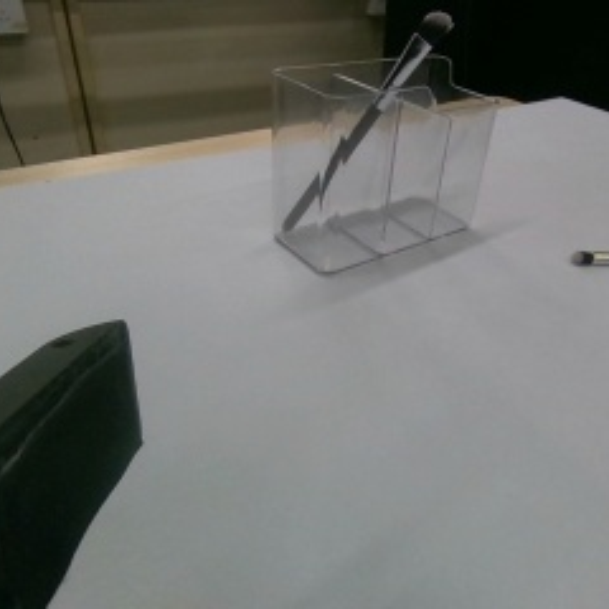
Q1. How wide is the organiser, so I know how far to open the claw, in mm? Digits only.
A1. 132

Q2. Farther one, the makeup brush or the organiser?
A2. organiser

